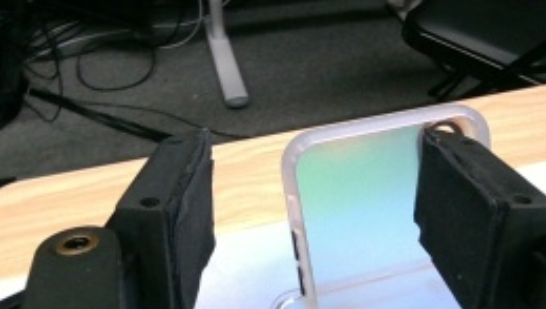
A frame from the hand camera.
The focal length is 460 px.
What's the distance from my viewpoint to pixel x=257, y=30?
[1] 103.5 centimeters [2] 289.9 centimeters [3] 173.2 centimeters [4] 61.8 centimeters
[3]

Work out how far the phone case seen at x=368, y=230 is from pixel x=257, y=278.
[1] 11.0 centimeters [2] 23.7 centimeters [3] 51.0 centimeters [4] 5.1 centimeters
[1]

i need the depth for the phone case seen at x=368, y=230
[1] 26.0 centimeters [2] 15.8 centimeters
[2]

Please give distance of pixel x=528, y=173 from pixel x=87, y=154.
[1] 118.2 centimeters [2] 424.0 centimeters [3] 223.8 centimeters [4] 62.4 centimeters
[1]

